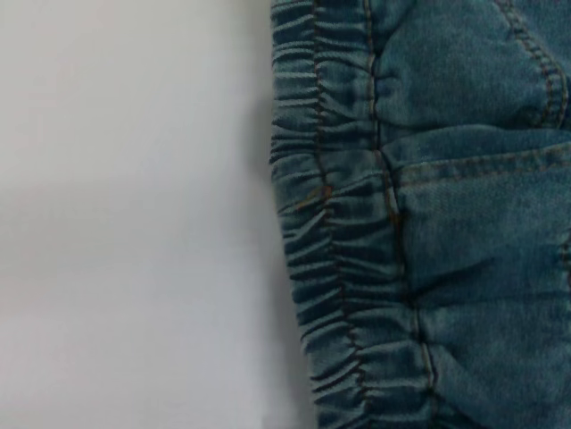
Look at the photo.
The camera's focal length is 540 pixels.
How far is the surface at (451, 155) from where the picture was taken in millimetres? Around 199 mm.
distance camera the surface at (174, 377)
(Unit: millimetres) Around 205 mm.
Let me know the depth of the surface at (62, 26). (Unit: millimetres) Around 245 mm.
